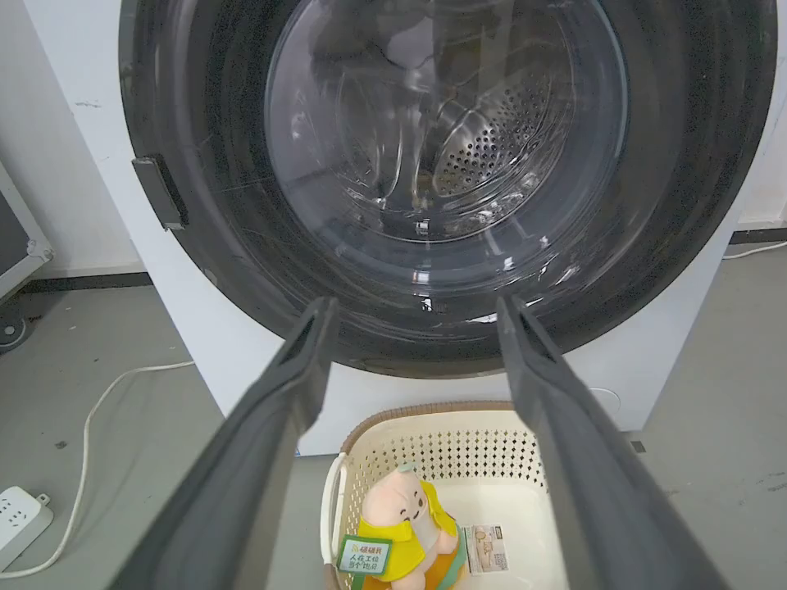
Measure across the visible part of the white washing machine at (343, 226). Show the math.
Actual span ≈ 59.4 cm
Edge pixels: (127, 226), (734, 226)
Apparent span = 734 - 127 = 607 px
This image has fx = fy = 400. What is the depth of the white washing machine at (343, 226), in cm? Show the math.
Distance from the camera = focal length · actual span / apparent span = 400 · 59.4 / 607 = 39.1 cm
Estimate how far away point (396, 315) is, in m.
0.41
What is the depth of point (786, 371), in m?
0.71
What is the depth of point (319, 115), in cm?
34.5
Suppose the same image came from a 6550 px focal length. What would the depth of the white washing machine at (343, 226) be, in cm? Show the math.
Distance from the camera = focal length · actual span / apparent span = 6550 · 59.4 / 607 = 641.0 cm
